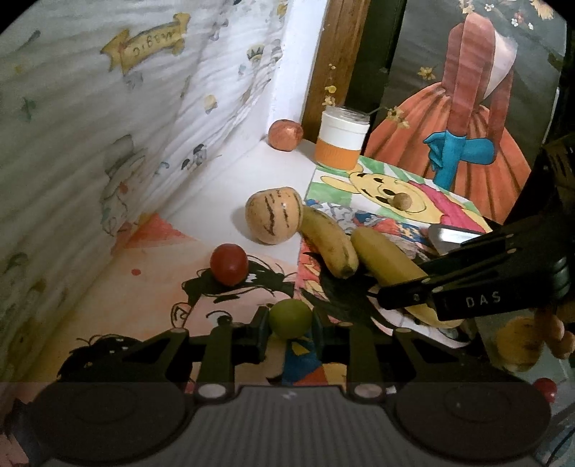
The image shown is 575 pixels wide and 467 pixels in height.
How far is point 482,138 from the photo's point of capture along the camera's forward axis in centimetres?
60.8

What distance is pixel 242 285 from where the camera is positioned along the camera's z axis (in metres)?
0.199

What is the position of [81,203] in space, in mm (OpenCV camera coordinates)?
(-102, -22, 100)

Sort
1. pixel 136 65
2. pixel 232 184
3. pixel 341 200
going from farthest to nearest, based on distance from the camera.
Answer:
pixel 341 200 → pixel 232 184 → pixel 136 65

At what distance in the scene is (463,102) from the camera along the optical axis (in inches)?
22.19

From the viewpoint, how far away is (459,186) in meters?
0.716

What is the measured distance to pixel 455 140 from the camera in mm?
637

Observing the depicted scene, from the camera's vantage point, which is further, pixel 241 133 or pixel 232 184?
pixel 241 133

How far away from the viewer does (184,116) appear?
0.612 feet

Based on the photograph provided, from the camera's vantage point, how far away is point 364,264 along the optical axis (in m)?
0.241

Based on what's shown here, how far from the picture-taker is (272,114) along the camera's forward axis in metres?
0.505

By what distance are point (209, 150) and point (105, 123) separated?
0.144m

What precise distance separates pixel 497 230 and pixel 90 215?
289mm

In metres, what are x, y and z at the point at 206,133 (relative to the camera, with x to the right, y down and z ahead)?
(-0.077, -0.107, 0.224)

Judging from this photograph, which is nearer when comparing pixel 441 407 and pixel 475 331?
pixel 441 407

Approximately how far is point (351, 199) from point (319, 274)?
0.178 m

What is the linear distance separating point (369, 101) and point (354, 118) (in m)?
0.327
